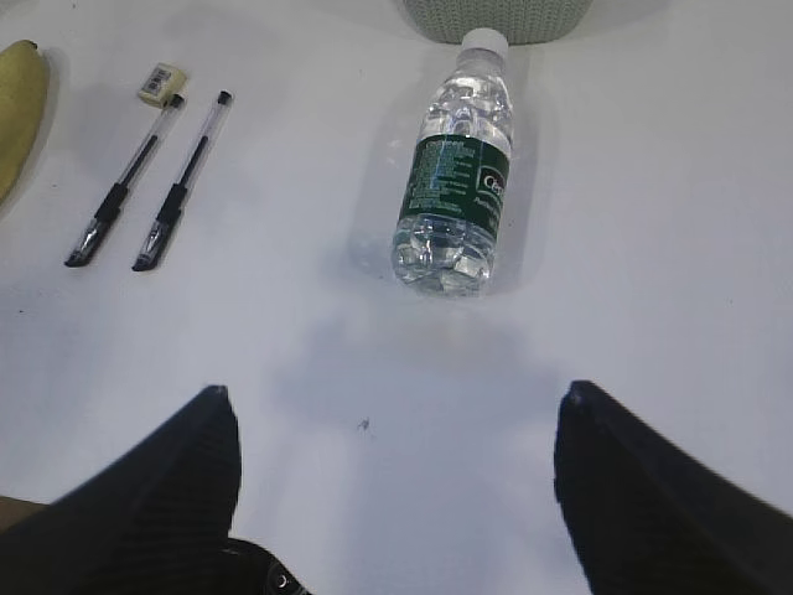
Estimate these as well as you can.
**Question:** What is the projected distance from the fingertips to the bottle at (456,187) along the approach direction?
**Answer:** Still 23.4 cm.

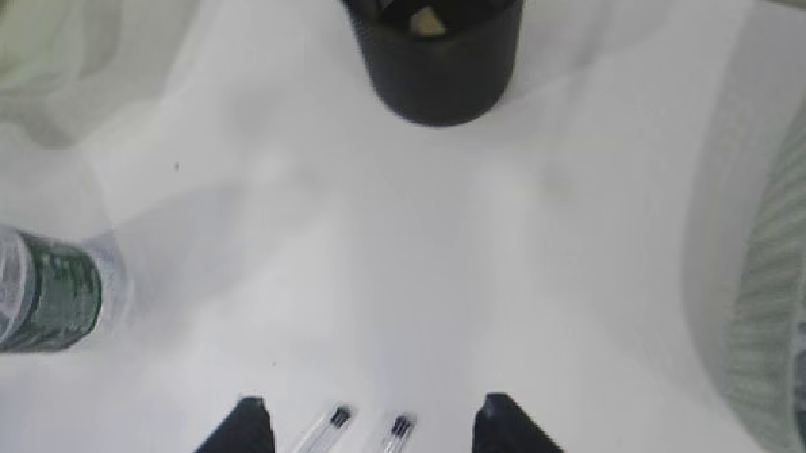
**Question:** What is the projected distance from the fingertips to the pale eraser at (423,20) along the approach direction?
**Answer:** Still 27.8 cm.

